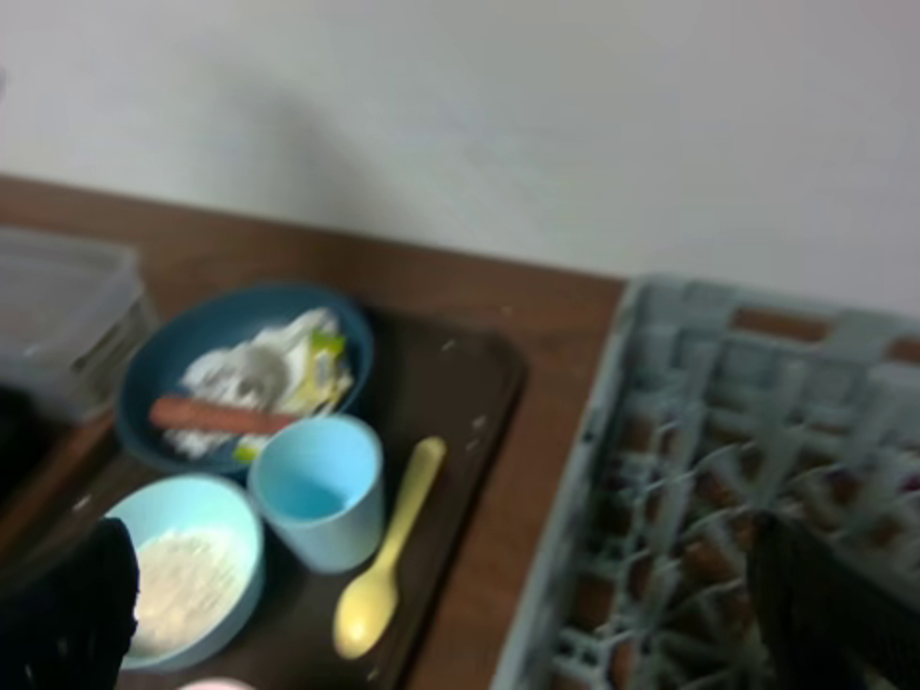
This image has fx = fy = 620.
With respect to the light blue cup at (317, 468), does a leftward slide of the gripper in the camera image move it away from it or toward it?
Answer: toward it
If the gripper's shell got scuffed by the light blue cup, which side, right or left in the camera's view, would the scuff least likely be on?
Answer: right
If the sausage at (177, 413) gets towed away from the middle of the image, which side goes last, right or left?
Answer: right
